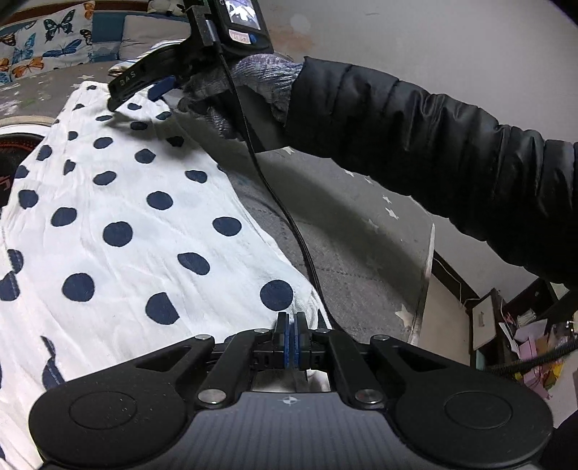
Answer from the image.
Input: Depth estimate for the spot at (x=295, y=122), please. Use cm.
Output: 21.9 cm
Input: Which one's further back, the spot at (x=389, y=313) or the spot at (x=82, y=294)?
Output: the spot at (x=389, y=313)
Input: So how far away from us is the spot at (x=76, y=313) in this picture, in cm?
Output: 10.7 cm
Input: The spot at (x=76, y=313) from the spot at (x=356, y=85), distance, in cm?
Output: 25.9 cm
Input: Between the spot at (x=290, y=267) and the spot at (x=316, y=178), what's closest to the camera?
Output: the spot at (x=290, y=267)
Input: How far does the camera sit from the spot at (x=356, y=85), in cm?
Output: 19.2 cm
